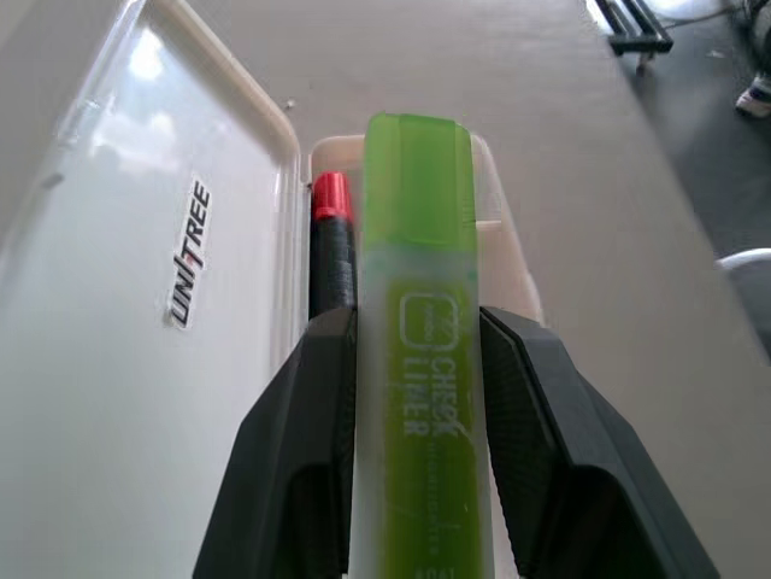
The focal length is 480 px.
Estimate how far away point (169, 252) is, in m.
0.135
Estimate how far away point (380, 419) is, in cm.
8.1
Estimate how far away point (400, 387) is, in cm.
8.1
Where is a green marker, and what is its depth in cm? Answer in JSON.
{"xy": [421, 363], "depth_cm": 8.2}
